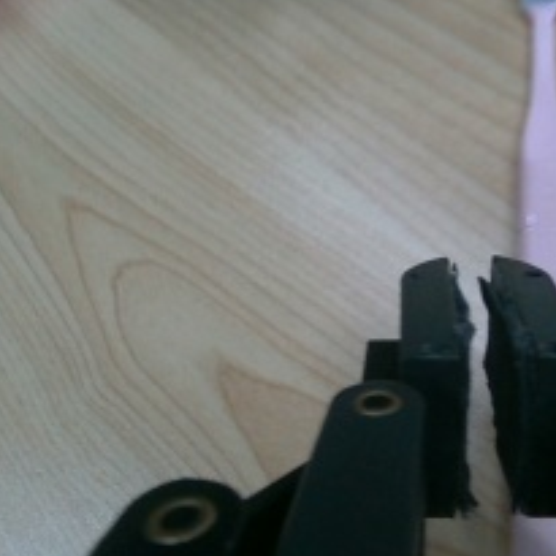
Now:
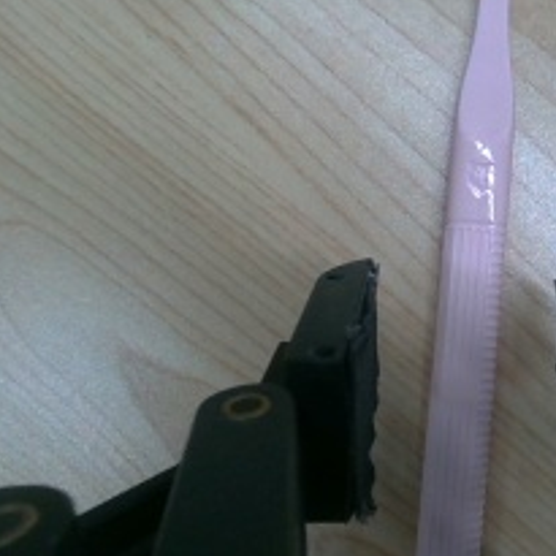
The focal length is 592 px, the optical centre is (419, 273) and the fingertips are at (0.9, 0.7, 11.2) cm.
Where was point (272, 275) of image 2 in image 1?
[361, 292]
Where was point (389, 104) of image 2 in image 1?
[462, 157]
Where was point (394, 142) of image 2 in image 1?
[468, 184]
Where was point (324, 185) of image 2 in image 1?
[409, 219]
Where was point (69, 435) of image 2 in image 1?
[161, 445]
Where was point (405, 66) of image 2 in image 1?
[475, 130]
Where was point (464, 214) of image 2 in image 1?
[535, 231]
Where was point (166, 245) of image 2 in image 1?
[270, 273]
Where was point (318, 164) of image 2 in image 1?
[404, 204]
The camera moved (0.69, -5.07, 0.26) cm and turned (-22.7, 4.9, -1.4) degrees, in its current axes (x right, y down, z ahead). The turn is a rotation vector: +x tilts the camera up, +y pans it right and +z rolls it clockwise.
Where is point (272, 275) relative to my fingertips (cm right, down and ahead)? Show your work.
Same point in image 1: (361, 292)
Lens distortion: small
Corrected for the turn = (361, 292) rotated by (22.7, -4.9, 1.4) degrees = (305, 44)
Shift in y = 44 - 275 = -231 px
Pixels from centre = 44 - 273 = -229 px
Depth = (focal length * move down - pixels from centre * move ahead) / shift = (592 * (-5.07) - (-229) * 0.26) / (-231) = (-3001.44 - (-59.54)) / (-231) = -2941.9 / (-231) = 12.7 cm
Right of the camera = (x - centre x) * depth / focal length = (272 - 419) * 12.7 / 592 = -3.2 cm
Down from the camera = (y - centre y) * depth / focal length = (275 - 273) * 12.7 / 592 = 0.0 cm
From the fingertips = (right, down, depth) - fingertips = (-3.2, 0.0, 12.7) - (0.9, 0.7, 11.2) = (-4.1, -0.7, 1.5) cm
Would closing now pinch that exact spot? no
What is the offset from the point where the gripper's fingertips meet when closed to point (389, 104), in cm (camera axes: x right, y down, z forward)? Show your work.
Same point in image 1: (462, 157)
Lens distortion: small
Corrected for the turn = (462, 157) rotated by (22.7, -4.9, 1.4) degrees = (420, -122)
Shift in y = -122 - 104 = -226 px
Pixels from centre = -122 - 273 = -395 px
Depth = (focal length * move down - pixels from centre * move ahead) / shift = (592 * (-5.07) - (-395) * 0.26) / (-226) = (-3001.44 - (-102.7)) / (-226) = -2898.74 / (-226) = 12.8 cm
Right of the camera = (x - centre x) * depth / focal length = (389 - 419) * 12.8 / 592 = -0.6 cm
Down from the camera = (y - centre y) * depth / focal length = (104 - 273) * 12.8 / 592 = -3.7 cm
From the fingertips = (right, down, depth) - fingertips = (-0.6, -3.7, 12.8) - (0.9, 0.7, 11.2) = (-1.5, -4.4, 1.6) cm
Would closing now pinch that exact spot? no
